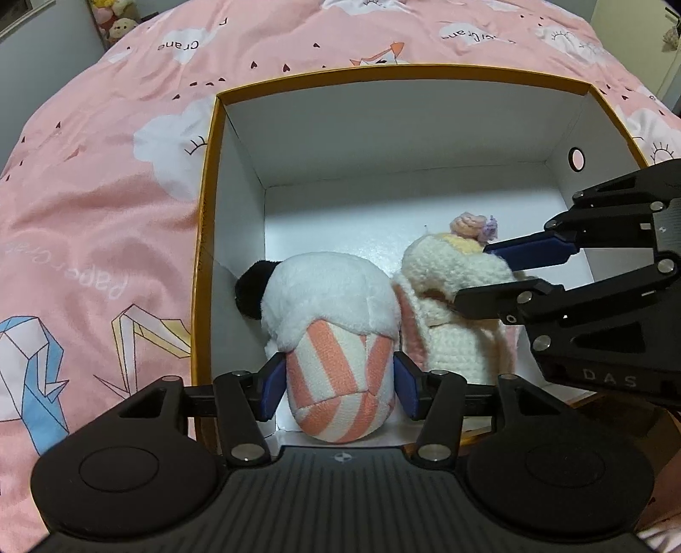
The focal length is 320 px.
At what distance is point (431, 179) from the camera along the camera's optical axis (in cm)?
25.4

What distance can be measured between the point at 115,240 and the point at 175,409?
7.55 inches

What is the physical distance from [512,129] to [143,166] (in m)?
0.312

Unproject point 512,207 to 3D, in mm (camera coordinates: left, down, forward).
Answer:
(-148, -65, 245)

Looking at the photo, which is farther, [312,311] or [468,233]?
[468,233]

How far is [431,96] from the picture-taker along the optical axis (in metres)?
0.185

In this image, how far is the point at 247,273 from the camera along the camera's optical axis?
0.601ft

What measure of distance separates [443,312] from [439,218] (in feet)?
0.324

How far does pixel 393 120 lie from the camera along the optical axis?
205 millimetres

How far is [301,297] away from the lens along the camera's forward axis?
14.3cm

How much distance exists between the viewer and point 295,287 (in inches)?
5.79

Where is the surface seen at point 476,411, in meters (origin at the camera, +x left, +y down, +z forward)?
(-0.041, 0.040, 0.086)

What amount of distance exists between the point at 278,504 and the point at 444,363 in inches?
5.48

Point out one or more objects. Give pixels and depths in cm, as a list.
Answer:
- pink printed bedspread (107,192): 20.2 cm
- striped plush toy (336,340): 13.2 cm
- open box (383,123): 20.7 cm

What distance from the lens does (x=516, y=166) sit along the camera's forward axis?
0.255 m

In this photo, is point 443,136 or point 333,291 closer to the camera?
point 333,291

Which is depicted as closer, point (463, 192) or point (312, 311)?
point (312, 311)

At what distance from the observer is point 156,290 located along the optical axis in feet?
0.652
